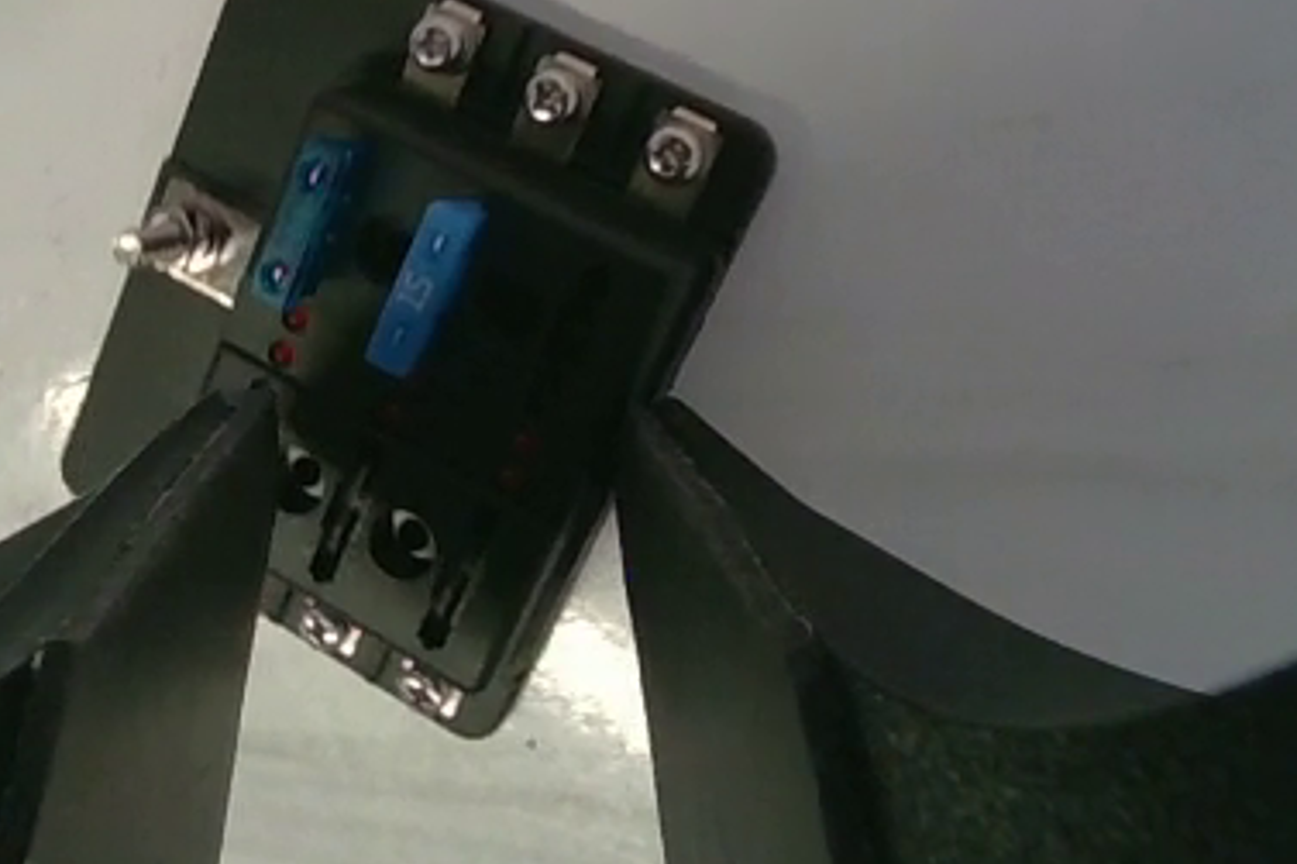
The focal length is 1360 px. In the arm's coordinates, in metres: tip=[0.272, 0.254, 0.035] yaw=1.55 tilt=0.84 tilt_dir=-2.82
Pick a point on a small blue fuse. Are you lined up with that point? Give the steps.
Small blue fuse: pixel (448, 232)
Going straight down, the gripper lands at: (451, 407)
Gap right in the picture ~ 0.002 m
Gap up in the picture ~ 0.021 m
Picture right, in the arm's axes = (cos(yaw), sin(yaw)) = (cos(1.55), sin(1.55)) = (0.021, 1.000)
Picture up, in the arm's axes = (-sin(yaw), cos(yaw)) = (-1.000, 0.021)
Move = gap right * picture right + gap up * picture up = 0.002 * (0.021, 1.000) + 0.021 * (-1.000, 0.021) = (-0.021, 0.002) m
Target = tip + move = (0.272, 0.254) + (-0.021, 0.002) = (0.251, 0.256) m
Distance to move = sqrt((-0.021)**2 + 0.002**2) = 0.021 m
Lined up (within 0.02 m)? 0.021 >= 0.02, so no
